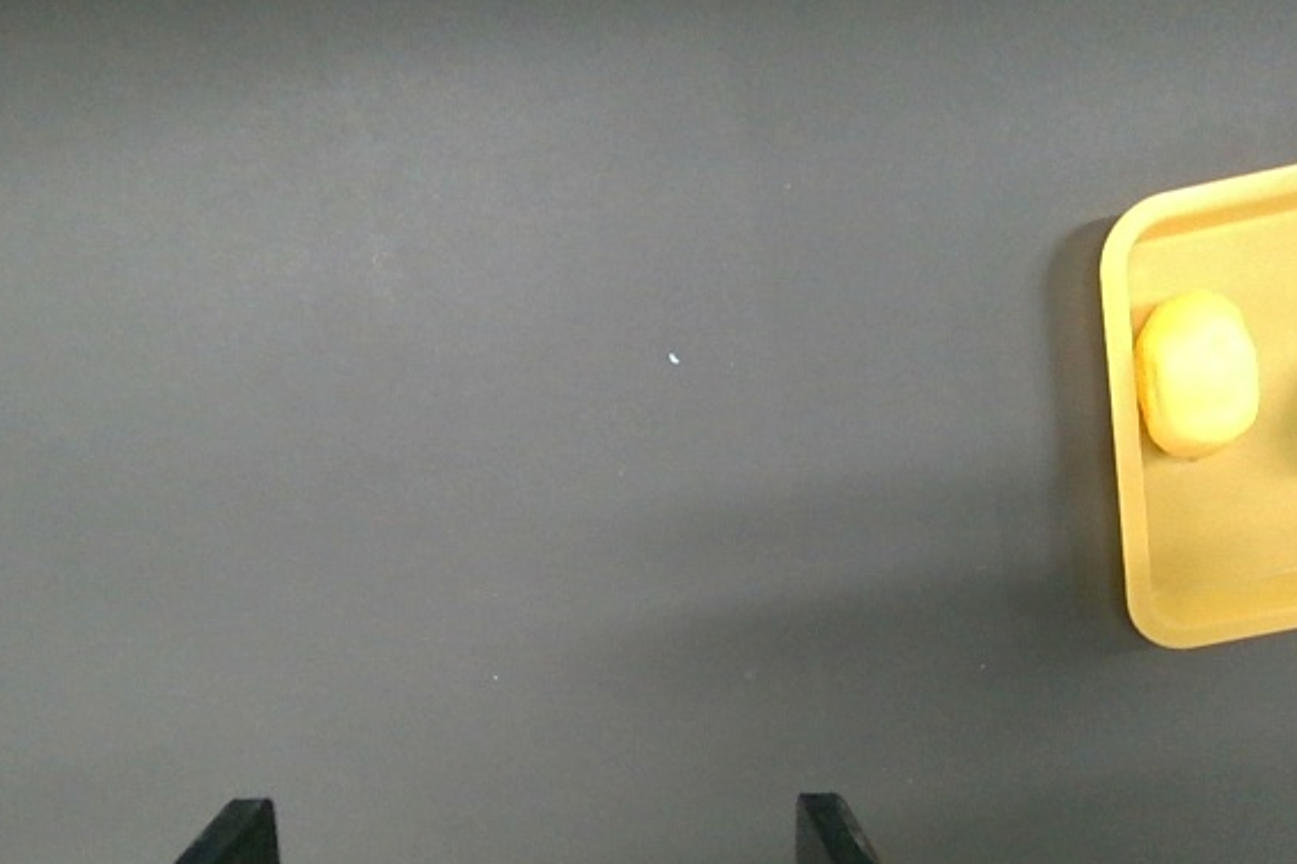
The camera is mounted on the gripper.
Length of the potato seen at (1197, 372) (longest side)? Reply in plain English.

Probably 9.0 centimeters.

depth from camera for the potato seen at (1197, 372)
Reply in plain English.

Close to 47.2 centimeters.

